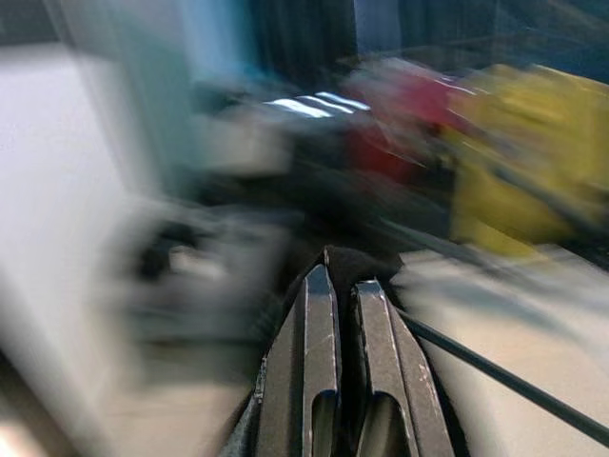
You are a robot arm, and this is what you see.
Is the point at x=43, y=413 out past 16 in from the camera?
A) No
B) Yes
B
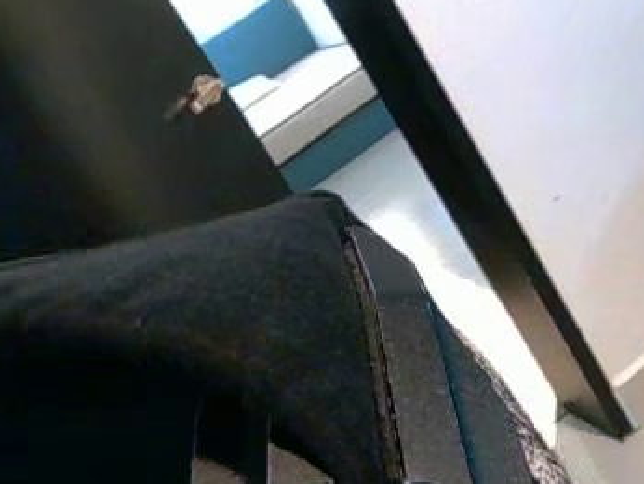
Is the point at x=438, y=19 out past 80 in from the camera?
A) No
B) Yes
A
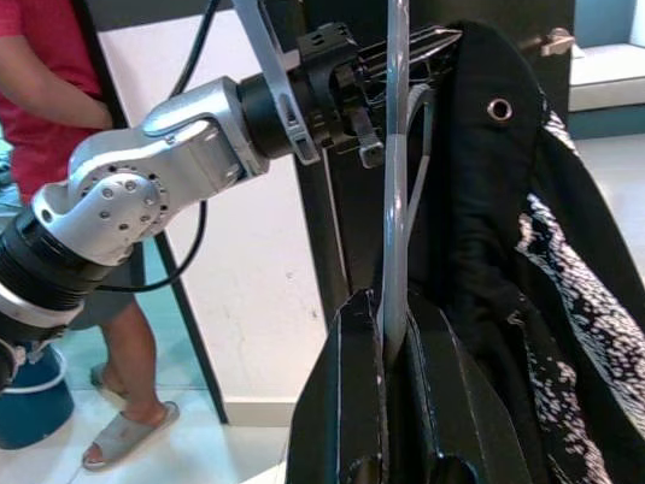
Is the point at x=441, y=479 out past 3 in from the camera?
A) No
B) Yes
A
